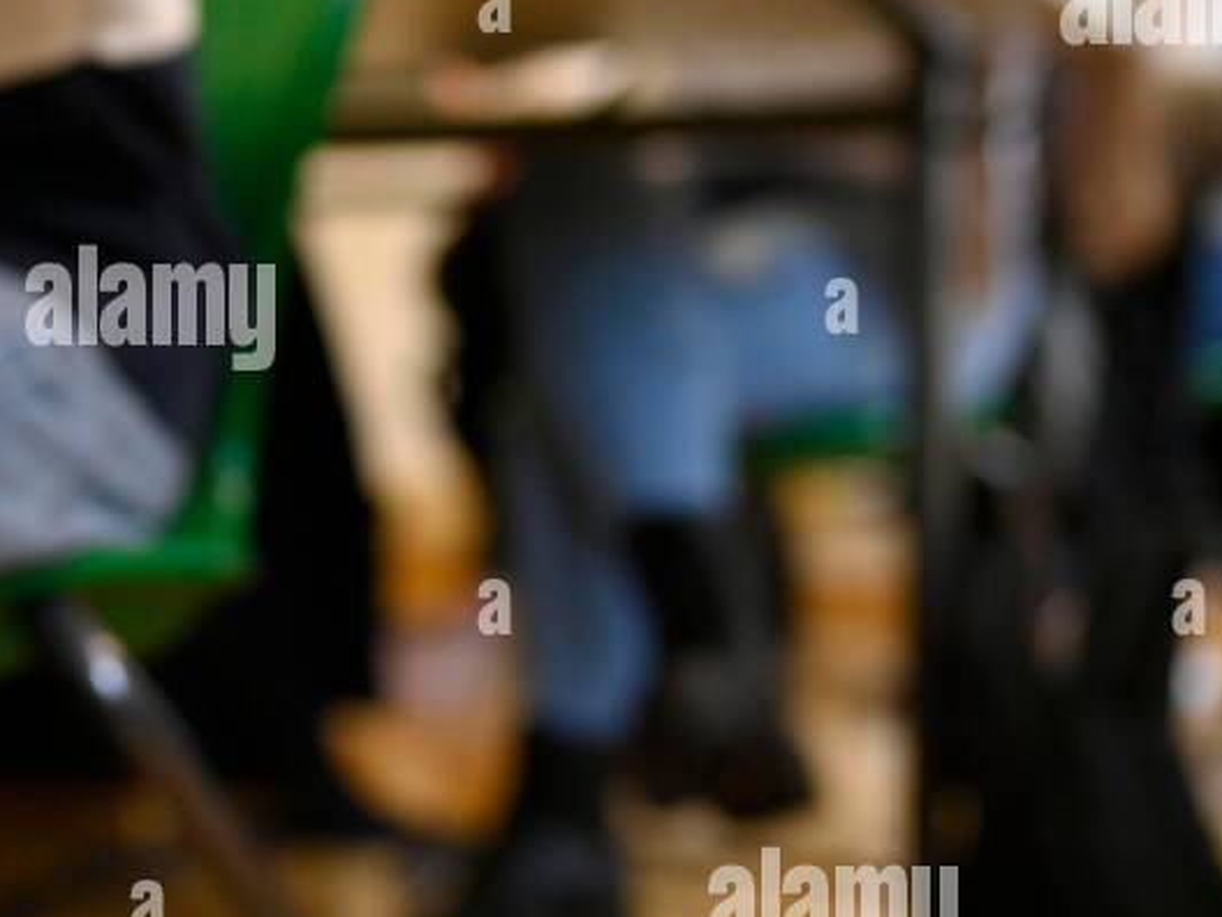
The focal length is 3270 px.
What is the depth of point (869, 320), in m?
2.037
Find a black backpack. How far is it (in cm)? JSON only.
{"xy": [1146, 885], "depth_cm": 142.2}
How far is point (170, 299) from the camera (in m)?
1.177
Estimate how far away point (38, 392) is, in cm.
112.4
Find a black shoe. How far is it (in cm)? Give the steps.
Location: (720, 665)
Endpoints: (704, 519), (732, 813)
Size in pixels = sqrt((732 - 704)**2 + (813 - 519)**2) = 295 px
Real size ~ 15.5 cm
Distance = focal length * real size / size in pixels = 3270 * 15.5 / 295 = 171.8 cm
